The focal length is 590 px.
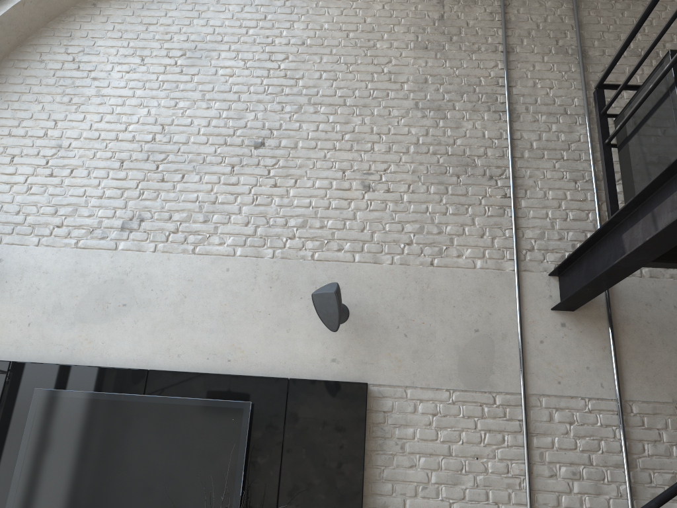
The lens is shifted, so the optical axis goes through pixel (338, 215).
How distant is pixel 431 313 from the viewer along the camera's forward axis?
380 centimetres

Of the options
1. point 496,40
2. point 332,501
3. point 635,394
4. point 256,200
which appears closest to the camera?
point 332,501

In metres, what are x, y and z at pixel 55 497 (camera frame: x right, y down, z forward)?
(-1.60, 1.58, 3.30)

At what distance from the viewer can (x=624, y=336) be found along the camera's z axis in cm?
371

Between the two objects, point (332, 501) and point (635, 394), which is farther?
point (635, 394)

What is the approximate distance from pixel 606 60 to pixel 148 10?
366cm

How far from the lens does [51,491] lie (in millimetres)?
3311

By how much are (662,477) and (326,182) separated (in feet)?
9.00

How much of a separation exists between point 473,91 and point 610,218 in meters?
1.80

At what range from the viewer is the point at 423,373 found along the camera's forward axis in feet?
12.0

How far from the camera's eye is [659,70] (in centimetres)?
269

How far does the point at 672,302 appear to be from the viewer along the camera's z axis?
12.4 feet

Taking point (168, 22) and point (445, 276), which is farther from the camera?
point (168, 22)

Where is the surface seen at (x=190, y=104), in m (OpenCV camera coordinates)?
(-1.12, -0.85, 4.44)

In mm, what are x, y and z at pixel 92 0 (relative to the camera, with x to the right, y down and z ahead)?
(-2039, -1785, 4845)

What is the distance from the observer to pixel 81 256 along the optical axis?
4002 millimetres

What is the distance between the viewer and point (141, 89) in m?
4.51

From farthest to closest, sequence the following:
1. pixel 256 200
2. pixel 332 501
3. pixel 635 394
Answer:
pixel 256 200
pixel 635 394
pixel 332 501

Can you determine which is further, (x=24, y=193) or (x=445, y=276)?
(x=24, y=193)

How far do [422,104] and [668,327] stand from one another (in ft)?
7.34

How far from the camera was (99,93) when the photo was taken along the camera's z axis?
178 inches

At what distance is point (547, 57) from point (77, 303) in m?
3.85

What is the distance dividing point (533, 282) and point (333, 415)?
156 centimetres
